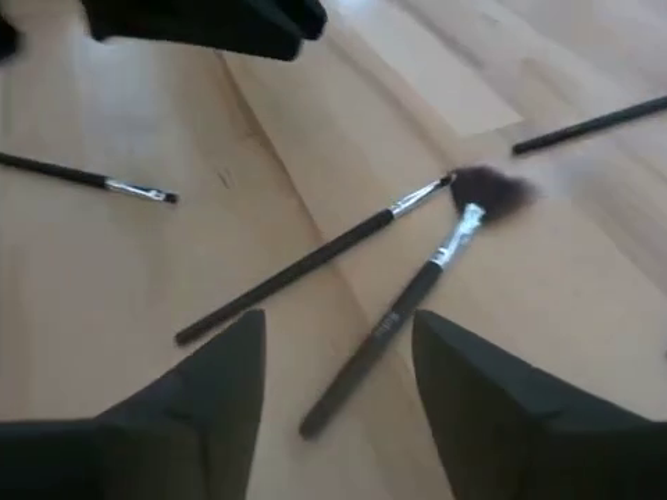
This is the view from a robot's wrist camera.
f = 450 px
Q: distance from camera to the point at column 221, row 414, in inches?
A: 2.5
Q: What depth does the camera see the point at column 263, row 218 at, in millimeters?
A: 204
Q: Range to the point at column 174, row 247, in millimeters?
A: 193
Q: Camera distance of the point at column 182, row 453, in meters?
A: 0.048
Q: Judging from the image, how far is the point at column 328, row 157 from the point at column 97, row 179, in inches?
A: 4.5
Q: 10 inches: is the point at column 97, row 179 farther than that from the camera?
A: No.
